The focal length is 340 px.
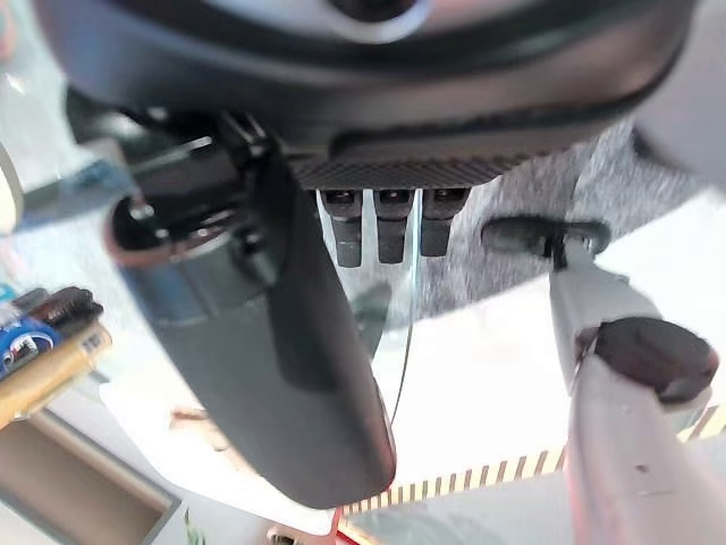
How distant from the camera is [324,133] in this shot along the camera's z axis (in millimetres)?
61

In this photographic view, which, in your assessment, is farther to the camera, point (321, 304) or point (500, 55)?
point (321, 304)

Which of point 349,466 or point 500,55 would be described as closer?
point 500,55

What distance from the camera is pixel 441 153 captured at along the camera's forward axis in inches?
2.59

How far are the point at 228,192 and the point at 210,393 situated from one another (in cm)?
4.6

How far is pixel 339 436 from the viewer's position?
0.300 ft

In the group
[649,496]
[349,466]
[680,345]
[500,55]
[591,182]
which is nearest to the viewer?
[500,55]

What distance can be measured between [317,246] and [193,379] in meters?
0.041

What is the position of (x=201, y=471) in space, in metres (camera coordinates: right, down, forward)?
(-0.301, 0.353, 0.635)

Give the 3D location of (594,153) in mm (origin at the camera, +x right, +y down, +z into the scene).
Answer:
(374, -206, 555)

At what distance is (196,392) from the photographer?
0.080m

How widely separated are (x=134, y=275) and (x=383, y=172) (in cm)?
5.6

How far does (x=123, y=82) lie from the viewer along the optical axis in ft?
0.164

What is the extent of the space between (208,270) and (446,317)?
2.556ft

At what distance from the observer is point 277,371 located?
7.6 centimetres

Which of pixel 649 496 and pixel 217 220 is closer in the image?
pixel 217 220

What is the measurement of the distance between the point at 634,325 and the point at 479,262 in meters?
0.381

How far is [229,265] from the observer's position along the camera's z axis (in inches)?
2.51

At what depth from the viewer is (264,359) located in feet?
0.241

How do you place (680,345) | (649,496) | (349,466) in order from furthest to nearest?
(680,345) → (649,496) → (349,466)

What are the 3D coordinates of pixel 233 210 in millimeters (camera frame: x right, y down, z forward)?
(-24, -13, 63)

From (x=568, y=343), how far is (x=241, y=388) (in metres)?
0.366

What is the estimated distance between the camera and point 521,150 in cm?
6.4
